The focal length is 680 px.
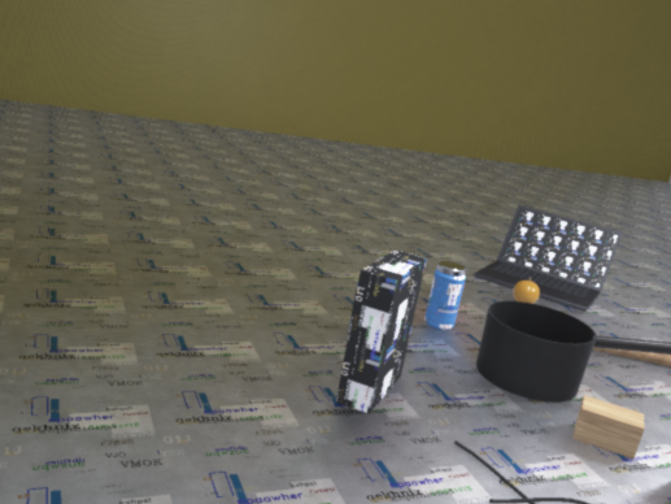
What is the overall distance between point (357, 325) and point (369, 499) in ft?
0.886

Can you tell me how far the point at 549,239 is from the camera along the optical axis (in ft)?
6.603

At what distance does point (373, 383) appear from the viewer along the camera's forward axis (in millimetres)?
1033

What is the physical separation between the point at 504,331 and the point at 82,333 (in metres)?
0.730

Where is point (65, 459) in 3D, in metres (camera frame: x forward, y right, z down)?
(0.822, -0.327, 0.251)

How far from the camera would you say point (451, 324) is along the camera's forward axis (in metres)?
1.443

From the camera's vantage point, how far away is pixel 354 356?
103.6cm

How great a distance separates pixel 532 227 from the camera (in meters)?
2.044

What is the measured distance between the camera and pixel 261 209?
7.223ft

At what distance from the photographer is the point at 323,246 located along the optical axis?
1915 millimetres

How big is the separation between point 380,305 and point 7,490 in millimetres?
532

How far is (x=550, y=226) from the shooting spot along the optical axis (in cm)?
202.6

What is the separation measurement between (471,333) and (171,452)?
77.8 cm

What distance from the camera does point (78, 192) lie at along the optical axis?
79.46 inches

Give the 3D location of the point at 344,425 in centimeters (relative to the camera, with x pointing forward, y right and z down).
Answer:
(100.3, 1.4, 25.8)

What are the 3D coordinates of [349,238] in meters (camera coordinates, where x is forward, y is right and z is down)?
(2.045, 0.044, -0.041)
